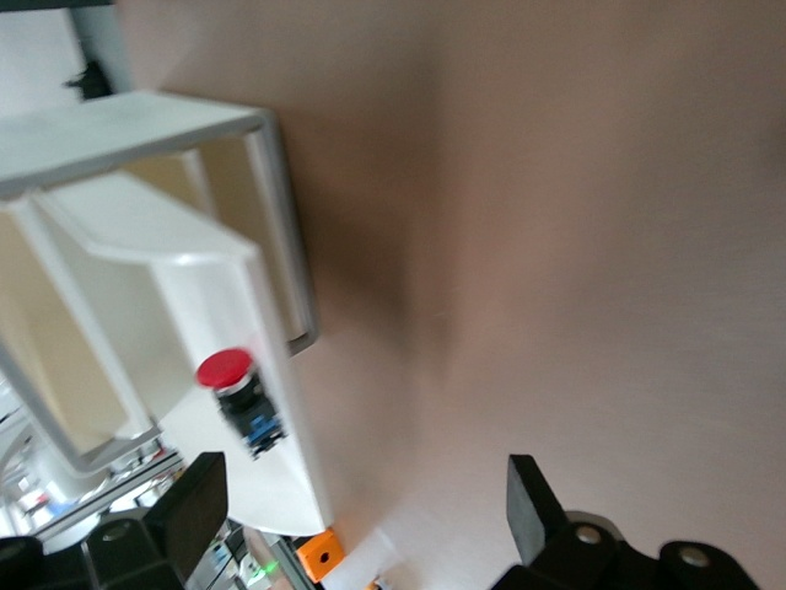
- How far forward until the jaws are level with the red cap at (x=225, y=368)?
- The red cap at (x=225, y=368) lies ahead of the gripper tips, along the gripper axis, by 17.6 centimeters.
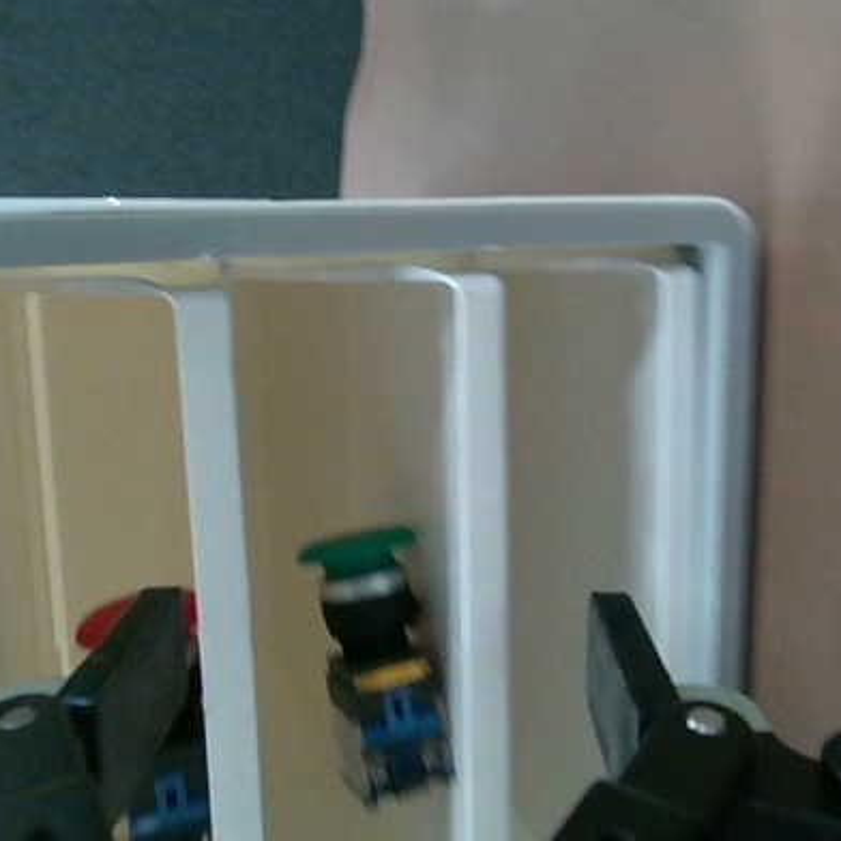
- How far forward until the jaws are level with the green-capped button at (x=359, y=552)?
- The green-capped button at (x=359, y=552) lies ahead of the gripper tips, along the gripper axis, by 10.1 centimeters.
